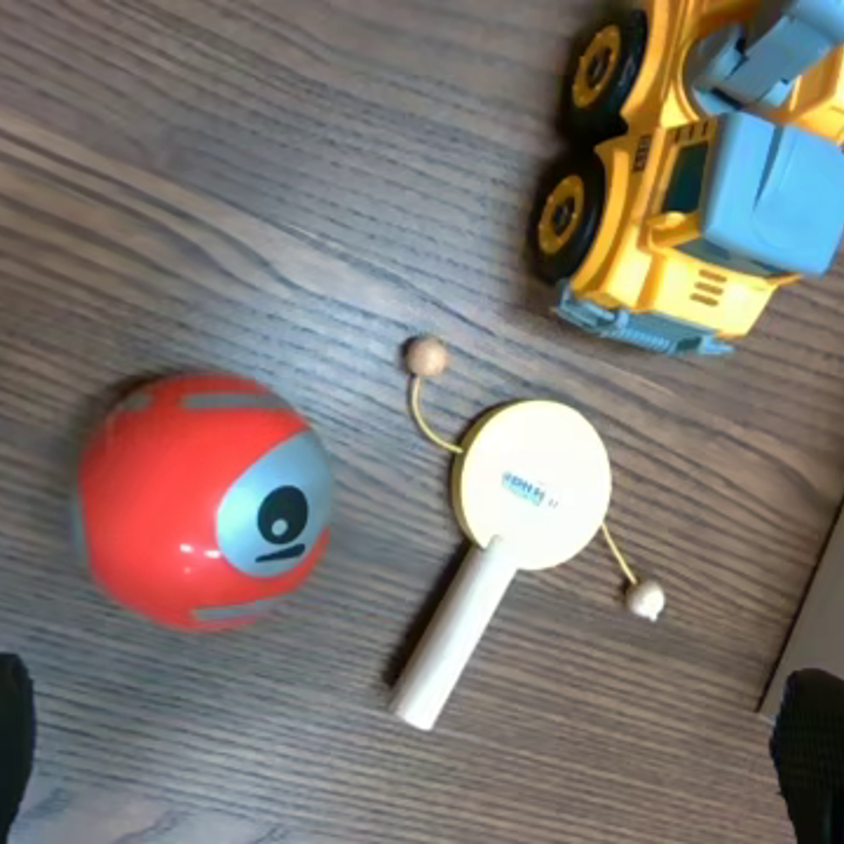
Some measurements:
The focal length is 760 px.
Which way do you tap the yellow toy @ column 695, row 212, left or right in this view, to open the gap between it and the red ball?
right
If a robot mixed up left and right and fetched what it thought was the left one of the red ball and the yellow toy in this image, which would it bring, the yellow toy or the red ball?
the yellow toy
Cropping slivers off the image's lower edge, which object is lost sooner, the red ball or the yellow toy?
the red ball
